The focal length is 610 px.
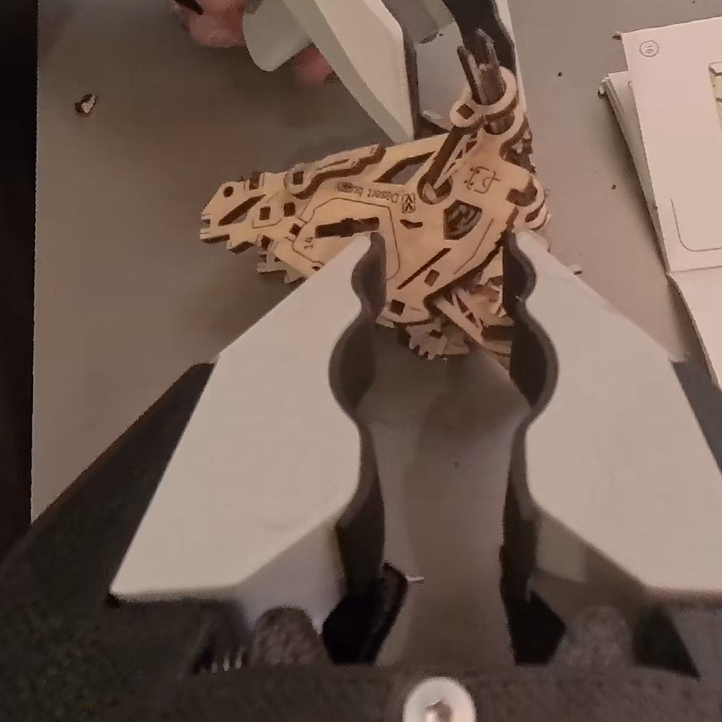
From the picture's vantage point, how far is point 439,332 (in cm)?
16.0

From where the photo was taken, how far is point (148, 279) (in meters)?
0.219

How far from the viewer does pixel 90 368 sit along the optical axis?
0.689 ft

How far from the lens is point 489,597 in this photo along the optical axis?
161 mm

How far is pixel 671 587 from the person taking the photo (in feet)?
0.203

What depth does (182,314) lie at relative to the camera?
211 millimetres

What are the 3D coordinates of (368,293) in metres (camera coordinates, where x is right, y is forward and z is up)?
(0.002, 0.120, 0.014)

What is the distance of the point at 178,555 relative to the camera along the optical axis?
2.83 inches

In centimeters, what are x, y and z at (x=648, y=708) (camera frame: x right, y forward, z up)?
(2.4, 5.0, -2.8)

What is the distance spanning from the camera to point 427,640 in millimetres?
161

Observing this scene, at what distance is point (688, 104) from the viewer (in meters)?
0.184
